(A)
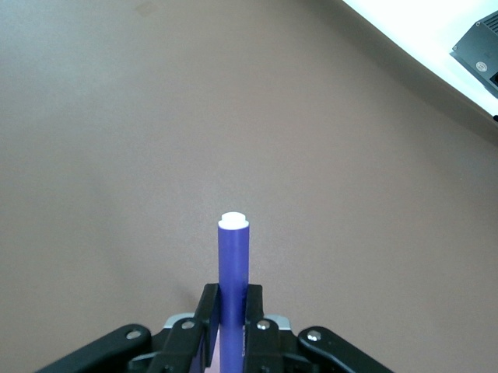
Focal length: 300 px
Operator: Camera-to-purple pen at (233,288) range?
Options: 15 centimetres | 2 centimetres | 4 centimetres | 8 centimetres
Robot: 15 centimetres
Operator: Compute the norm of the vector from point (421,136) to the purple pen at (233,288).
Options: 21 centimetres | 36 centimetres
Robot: 36 centimetres
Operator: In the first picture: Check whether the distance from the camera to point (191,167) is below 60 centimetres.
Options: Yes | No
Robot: Yes
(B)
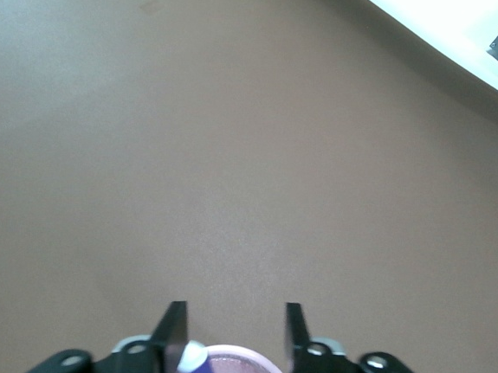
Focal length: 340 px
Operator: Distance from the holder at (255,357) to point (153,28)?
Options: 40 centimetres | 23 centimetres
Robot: 40 centimetres
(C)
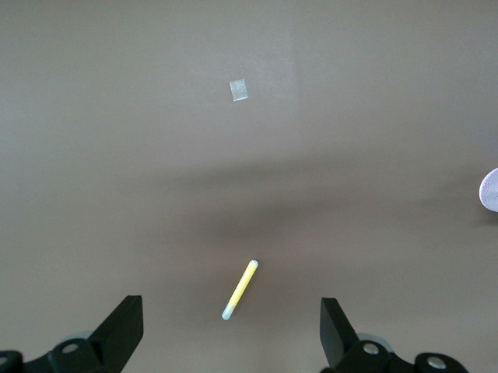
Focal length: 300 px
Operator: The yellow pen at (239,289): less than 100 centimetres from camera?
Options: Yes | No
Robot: Yes
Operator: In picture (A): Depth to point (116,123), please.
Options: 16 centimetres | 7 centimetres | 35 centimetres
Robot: 35 centimetres
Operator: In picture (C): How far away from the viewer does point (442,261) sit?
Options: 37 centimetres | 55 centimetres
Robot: 55 centimetres
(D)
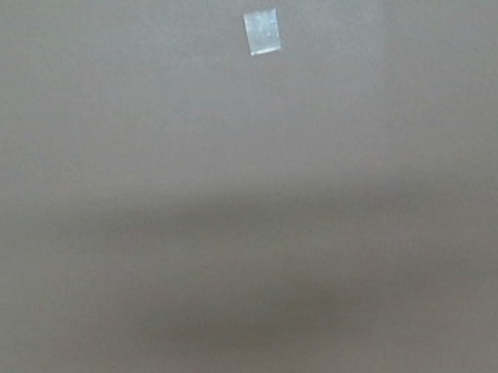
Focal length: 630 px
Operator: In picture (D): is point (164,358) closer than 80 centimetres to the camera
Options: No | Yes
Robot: Yes
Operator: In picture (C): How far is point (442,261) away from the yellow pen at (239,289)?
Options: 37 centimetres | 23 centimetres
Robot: 37 centimetres
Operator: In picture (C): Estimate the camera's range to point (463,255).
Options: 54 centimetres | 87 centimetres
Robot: 54 centimetres
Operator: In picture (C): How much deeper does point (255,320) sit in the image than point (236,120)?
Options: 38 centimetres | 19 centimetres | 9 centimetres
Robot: 9 centimetres
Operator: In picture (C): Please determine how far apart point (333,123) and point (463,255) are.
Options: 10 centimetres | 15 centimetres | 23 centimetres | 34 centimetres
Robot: 34 centimetres
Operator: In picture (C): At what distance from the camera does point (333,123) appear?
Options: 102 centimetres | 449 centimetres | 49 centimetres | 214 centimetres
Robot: 49 centimetres
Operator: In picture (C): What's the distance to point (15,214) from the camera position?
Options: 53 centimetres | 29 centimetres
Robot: 53 centimetres
